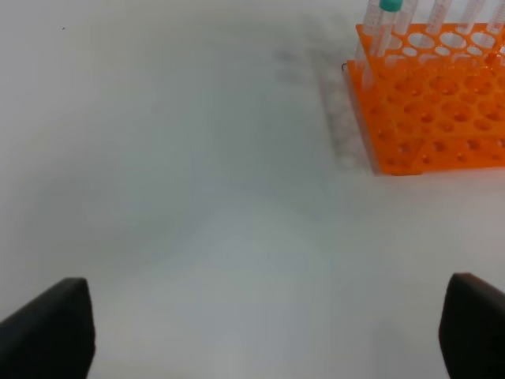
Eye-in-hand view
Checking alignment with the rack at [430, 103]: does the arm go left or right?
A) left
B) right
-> B
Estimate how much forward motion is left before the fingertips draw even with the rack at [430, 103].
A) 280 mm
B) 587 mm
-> A
